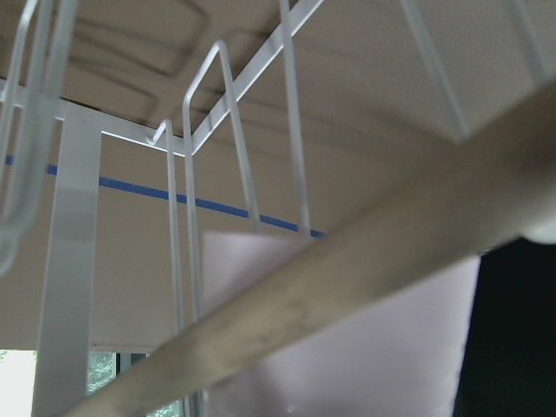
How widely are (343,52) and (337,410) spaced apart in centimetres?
20.0

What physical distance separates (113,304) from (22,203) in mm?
457

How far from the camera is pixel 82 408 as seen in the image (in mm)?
132

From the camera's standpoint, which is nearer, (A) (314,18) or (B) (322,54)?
(A) (314,18)

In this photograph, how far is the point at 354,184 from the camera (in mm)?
368

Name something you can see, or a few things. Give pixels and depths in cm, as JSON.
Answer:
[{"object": "pink cup", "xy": [348, 400], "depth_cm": 10.2}]

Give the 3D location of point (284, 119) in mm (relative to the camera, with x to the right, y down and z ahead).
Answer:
(4, -56, 290)

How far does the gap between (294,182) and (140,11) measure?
16.7 centimetres

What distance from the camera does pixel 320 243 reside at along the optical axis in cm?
7.1

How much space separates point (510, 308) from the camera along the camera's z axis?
0.43 m

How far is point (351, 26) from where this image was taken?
0.782 ft

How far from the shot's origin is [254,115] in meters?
0.28

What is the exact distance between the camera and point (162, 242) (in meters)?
0.40

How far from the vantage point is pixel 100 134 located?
251 mm

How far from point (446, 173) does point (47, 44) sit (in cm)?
21.5

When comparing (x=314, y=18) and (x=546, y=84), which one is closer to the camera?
(x=546, y=84)

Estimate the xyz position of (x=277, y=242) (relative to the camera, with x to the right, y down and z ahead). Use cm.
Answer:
(0.0, 0.8, 10.1)

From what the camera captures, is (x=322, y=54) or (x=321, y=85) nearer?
(x=322, y=54)
